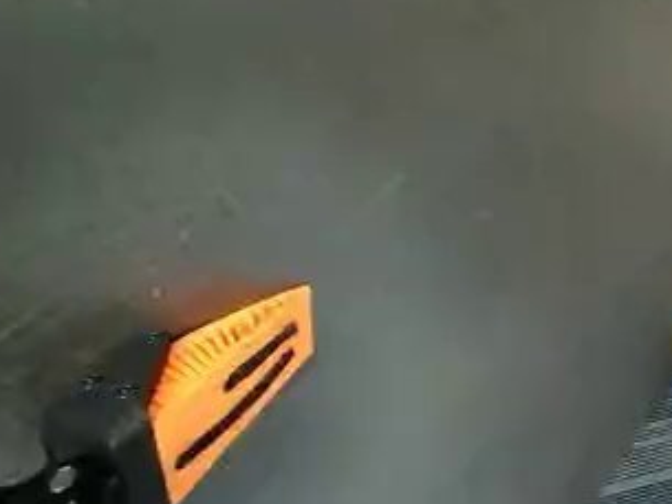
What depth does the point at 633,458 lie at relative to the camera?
33.71 inches

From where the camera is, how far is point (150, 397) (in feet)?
0.468

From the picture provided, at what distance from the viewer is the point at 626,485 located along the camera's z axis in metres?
0.846

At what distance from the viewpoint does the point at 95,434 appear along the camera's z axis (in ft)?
0.432
